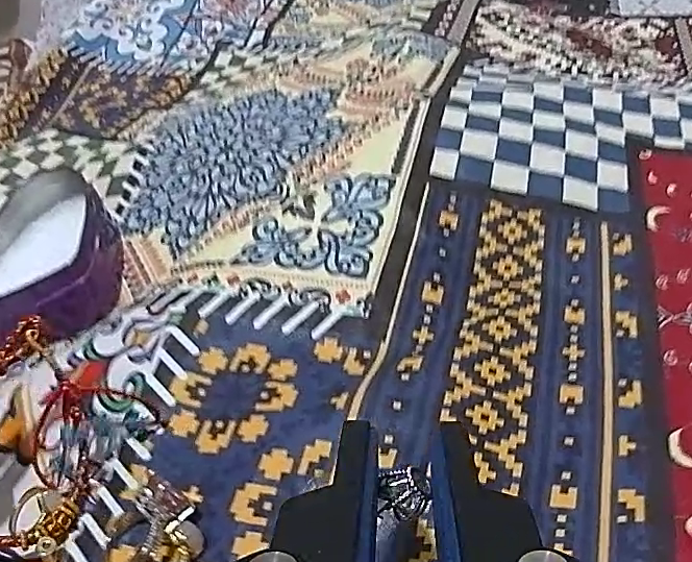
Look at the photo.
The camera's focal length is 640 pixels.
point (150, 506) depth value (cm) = 16.7
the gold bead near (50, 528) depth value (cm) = 16.6
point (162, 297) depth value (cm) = 22.9
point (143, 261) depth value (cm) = 30.4
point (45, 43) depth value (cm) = 60.6
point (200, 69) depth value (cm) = 52.4
